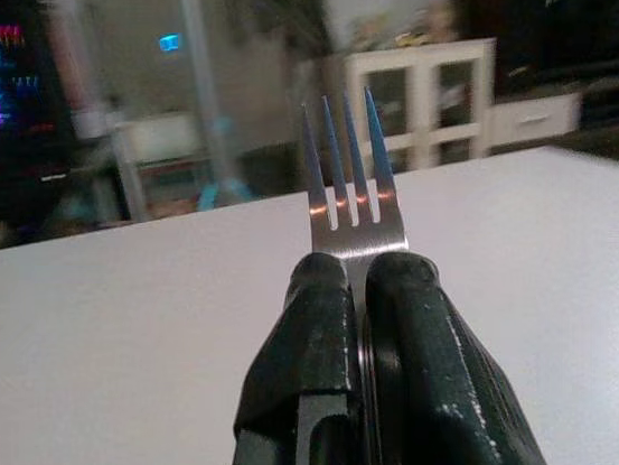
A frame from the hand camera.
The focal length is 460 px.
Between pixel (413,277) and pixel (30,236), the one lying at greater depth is pixel (30,236).
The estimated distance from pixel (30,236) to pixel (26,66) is 16.9 inches.
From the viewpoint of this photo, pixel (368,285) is 3.6 inches away.
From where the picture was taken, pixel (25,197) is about 35.5 inches away.
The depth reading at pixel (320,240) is 4.7 inches.
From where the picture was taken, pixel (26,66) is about 39.6 inches away.
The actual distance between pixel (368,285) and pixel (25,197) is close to 39.0 inches.
